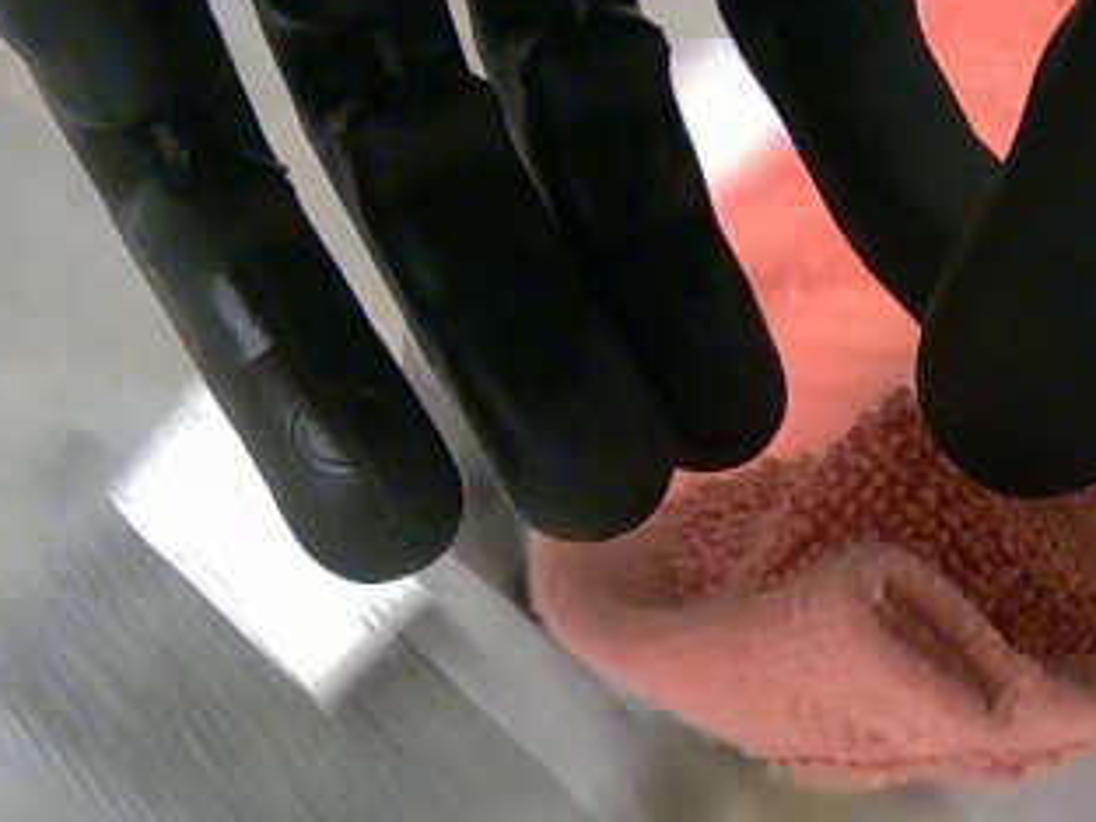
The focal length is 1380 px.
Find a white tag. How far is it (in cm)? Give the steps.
Pixel: (197, 505)
Edges: (147, 448), (380, 650)
Apparent size = √((380 − 147)² + (650 − 448)²) = 308 px
Physical size ≈ 5.5 cm
Distance = focal length × physical size / apparent size = 1380 × 5.5 / 308 = 24.6 cm
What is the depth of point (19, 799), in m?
0.23
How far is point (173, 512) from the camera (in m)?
0.23
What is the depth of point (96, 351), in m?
0.59
